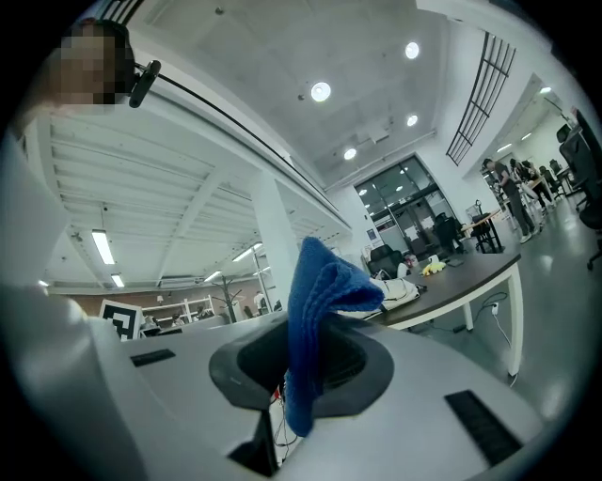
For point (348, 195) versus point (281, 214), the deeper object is point (348, 195).
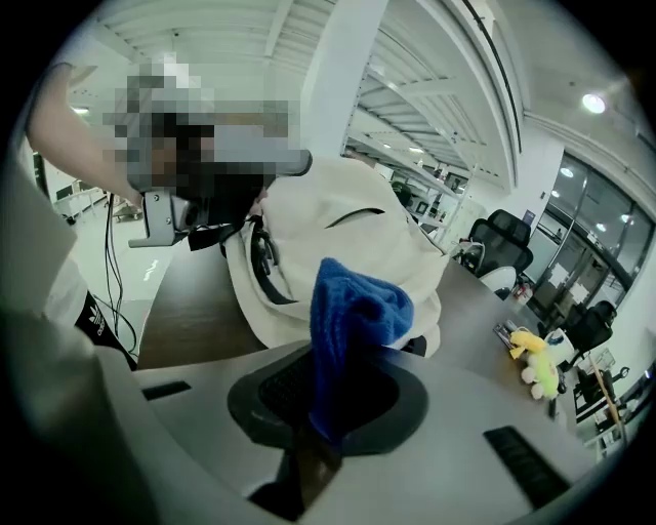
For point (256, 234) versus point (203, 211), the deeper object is point (256, 234).
